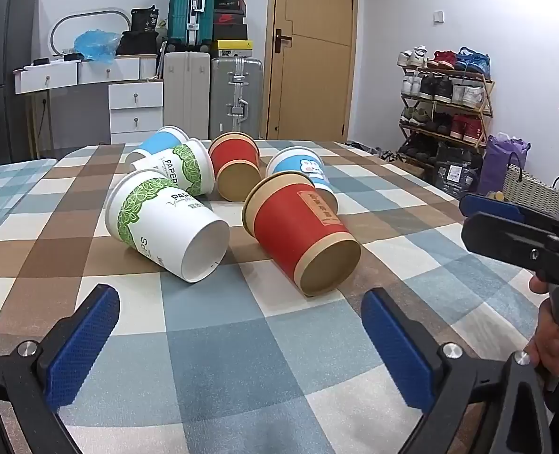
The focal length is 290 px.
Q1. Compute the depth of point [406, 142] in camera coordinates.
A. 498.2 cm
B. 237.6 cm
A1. B

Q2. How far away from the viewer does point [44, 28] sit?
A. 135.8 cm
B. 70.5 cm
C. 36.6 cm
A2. A

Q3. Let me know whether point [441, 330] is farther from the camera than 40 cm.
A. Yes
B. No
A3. B

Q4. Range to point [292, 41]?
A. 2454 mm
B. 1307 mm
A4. A

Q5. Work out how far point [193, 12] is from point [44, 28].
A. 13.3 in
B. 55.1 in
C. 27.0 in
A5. B

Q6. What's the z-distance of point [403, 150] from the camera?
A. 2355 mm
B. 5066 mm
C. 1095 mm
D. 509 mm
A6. A

